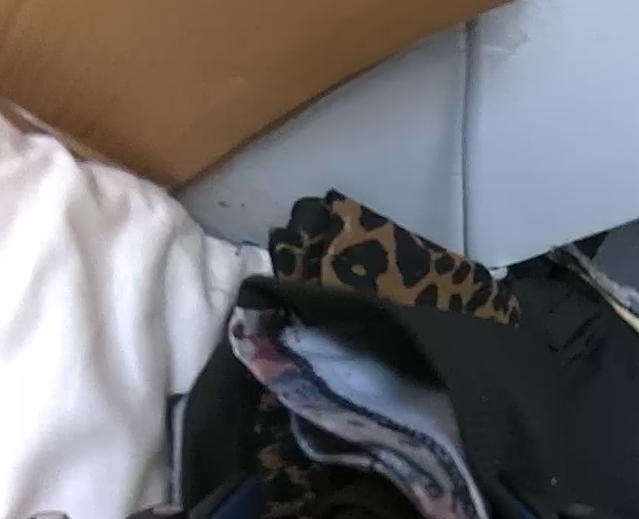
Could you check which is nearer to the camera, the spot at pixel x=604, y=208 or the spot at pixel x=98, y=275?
The spot at pixel x=98, y=275
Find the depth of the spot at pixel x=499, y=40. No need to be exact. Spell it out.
Nineteen centimetres
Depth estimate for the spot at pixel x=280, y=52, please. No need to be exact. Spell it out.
Sixteen centimetres
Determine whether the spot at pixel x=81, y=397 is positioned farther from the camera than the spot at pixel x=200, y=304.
No
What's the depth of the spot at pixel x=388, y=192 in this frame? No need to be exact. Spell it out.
Twenty-six centimetres
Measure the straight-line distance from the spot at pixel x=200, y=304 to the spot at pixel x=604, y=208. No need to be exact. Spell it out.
Twenty-one centimetres
